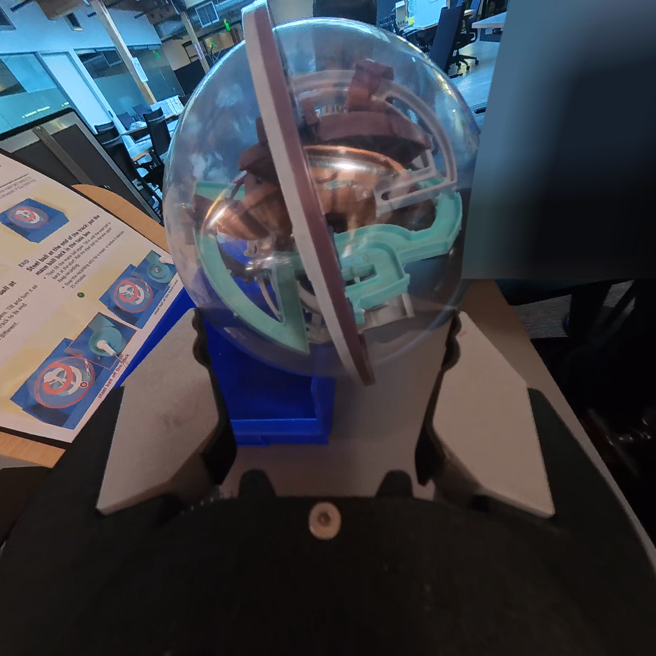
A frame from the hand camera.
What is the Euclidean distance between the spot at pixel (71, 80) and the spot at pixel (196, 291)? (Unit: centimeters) ~805.1 centimeters
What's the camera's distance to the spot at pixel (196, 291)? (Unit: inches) ~4.3 inches
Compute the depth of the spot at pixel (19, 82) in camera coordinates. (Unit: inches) ~176.6 inches
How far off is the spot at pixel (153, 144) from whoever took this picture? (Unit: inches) ~119.7 inches
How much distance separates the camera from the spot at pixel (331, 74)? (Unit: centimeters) ~9.2 centimeters
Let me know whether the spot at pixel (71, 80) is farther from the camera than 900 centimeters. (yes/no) No
